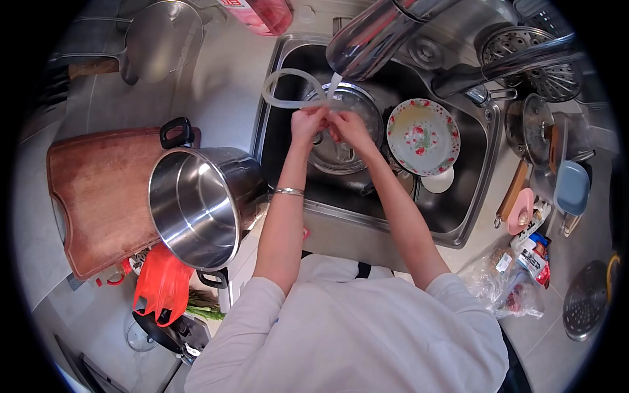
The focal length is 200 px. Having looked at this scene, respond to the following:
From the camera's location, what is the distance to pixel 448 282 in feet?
0.74

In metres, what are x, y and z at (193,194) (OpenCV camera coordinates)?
(-0.317, -0.027, 0.433)

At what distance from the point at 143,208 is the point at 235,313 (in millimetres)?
306

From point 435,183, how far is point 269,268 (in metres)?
0.52

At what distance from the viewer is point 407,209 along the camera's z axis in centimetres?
34.4

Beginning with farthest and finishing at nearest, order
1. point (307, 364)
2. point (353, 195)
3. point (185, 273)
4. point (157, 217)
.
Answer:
point (353, 195), point (185, 273), point (157, 217), point (307, 364)

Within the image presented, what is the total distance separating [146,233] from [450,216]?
0.77 metres

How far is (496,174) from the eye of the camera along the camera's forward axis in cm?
36.6

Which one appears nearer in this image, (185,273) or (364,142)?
(364,142)

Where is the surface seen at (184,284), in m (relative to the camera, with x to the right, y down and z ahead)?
(-0.385, 0.227, 0.444)

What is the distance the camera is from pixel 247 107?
39.2 centimetres

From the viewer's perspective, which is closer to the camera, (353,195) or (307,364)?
(307,364)

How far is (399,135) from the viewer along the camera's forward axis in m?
0.45

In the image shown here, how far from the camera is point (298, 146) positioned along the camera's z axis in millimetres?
359

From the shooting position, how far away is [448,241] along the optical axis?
46.2 centimetres

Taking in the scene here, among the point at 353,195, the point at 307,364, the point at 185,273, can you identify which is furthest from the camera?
the point at 353,195

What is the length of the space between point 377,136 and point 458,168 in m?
0.28

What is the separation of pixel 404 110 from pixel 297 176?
327 mm

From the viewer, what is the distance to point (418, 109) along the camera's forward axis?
0.43m

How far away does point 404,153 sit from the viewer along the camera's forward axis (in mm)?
451

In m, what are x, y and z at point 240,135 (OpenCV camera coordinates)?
(-0.178, -0.158, 0.411)

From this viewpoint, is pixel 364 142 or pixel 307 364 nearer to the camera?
pixel 307 364

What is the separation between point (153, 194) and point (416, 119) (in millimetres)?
632
